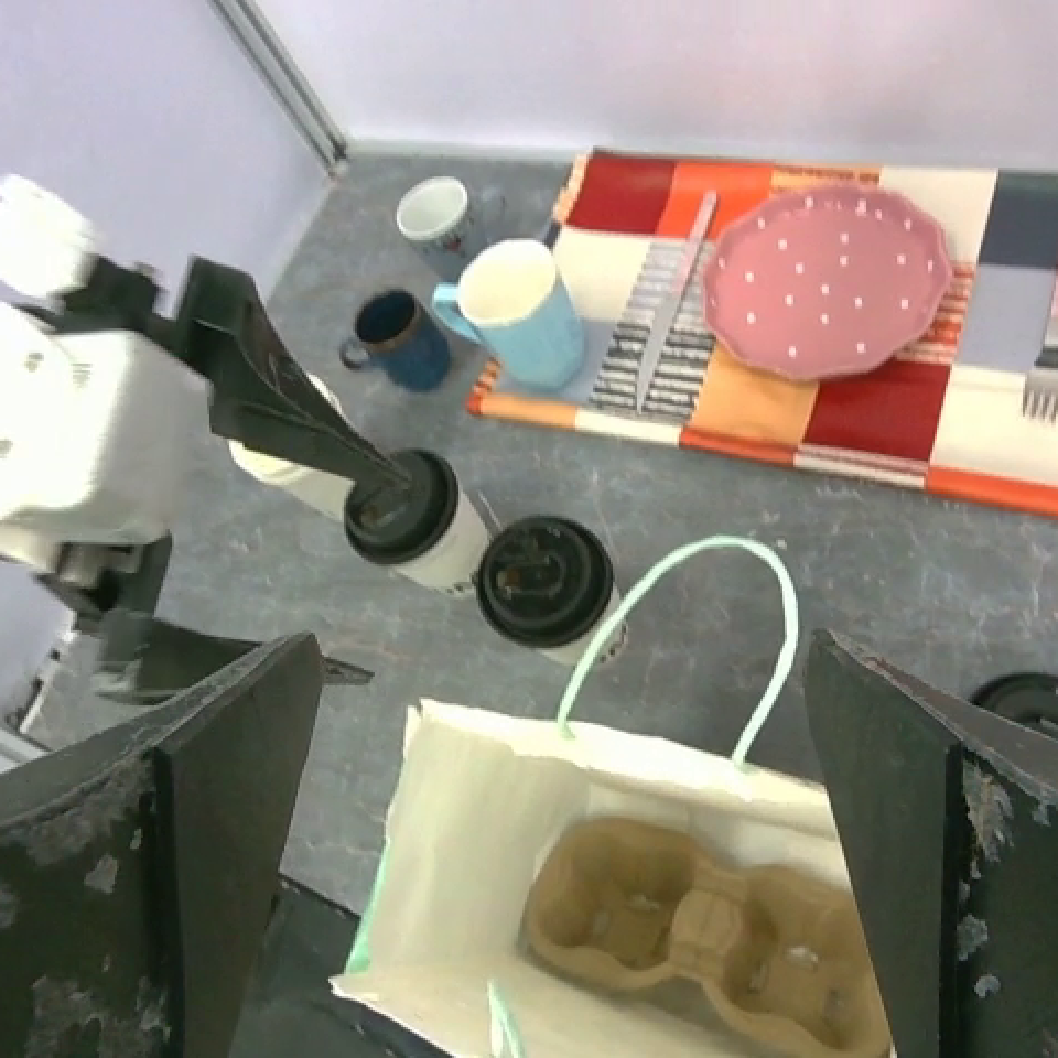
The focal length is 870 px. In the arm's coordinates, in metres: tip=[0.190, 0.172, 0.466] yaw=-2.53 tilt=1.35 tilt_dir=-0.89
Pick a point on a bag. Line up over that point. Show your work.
Bag: pixel (494, 783)
Where the gripper would land: (796, 875)
Gap right in the picture ≈ -0.132 m
Gap up in the picture ≈ 0.036 m
Picture right, in the arm's axes = (cos(yaw), sin(yaw)) = (cos(-2.53), sin(-2.53)) = (-0.819, -0.574)
Picture up, in the arm's axes = (-sin(yaw), cos(yaw)) = (0.574, -0.819)
Move = gap right × picture right + gap up × picture up = -0.132 × (-0.819, -0.574) + 0.036 × (0.574, -0.819) = (0.129, 0.046) m
Goal = tip + move = (0.190, 0.172) + (0.129, 0.046) = (0.319, 0.218) m
Length of the move = √(0.129² + 0.046²) = 0.137 m
Lined up to begin with (within 0.02 m)? 0.137 ≥ 0.02, so no
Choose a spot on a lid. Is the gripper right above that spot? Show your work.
Lid: pixel (547, 571)
Where the gripper would land: (796, 875)
Gap right in the picture ≈ -0.123 m
Gap up in the picture ≈ 0.175 m
Picture right, in the arm's axes = (cos(yaw), sin(yaw)) = (cos(-2.53), sin(-2.53)) = (-0.819, -0.574)
Picture up, in the arm's axes = (-sin(yaw), cos(yaw)) = (0.574, -0.819)
Move = gap right × picture right + gap up × picture up = -0.123 × (-0.819, -0.574) + 0.175 × (0.574, -0.819) = (0.201, -0.073) m
Goal = tip + move = (0.190, 0.172) + (0.201, -0.073) = (0.391, 0.099) m
Length of the move = √(0.201² + (-0.073)²) = 0.214 m
Lined up (within 0.02 m)? 0.214 ≥ 0.02, so no
